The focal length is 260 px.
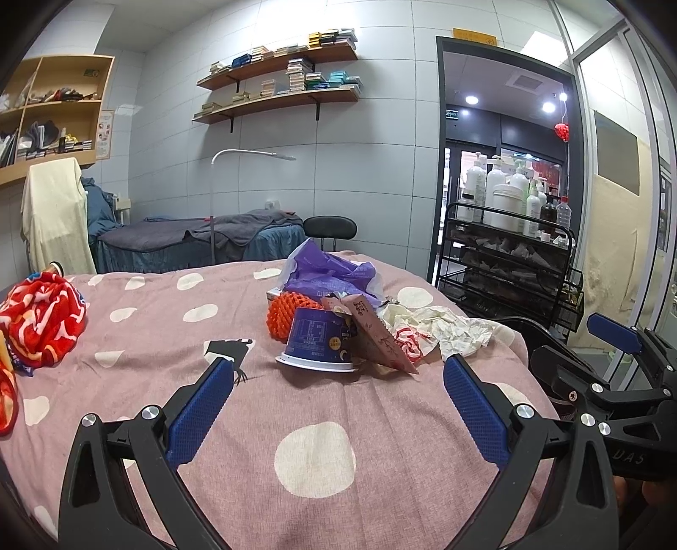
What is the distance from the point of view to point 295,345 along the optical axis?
10.38 inches

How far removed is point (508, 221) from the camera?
72.0 cm

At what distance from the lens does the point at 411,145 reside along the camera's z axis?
128.9 cm

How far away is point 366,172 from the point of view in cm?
142.0

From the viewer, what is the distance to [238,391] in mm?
235

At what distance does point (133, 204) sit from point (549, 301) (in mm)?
3438

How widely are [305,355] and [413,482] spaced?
161mm

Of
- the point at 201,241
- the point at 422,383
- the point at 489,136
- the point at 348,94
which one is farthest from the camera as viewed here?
the point at 489,136

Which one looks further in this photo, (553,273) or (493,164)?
(493,164)

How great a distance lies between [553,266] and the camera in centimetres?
59.3

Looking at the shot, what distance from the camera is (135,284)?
1.785 feet

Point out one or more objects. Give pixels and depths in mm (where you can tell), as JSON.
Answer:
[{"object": "purple plastic bag", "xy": [330, 273], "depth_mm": 384}, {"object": "pink dotted cover", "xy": [313, 461], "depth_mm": 162}, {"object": "upturned blue cup", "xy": [318, 339], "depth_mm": 258}, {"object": "red patterned blanket", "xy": [40, 324]}, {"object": "pink wrapper", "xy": [379, 339], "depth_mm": 250}, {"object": "orange foam net", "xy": [282, 316]}]

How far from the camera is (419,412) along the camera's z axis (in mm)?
197

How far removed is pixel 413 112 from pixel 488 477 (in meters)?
1.593

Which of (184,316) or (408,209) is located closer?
(184,316)

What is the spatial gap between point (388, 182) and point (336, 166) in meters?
0.327

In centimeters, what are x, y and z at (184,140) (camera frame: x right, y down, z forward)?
(-134.3, -123.3, 169.4)

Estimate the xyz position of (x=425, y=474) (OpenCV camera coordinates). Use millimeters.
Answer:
(61, 136, 141)
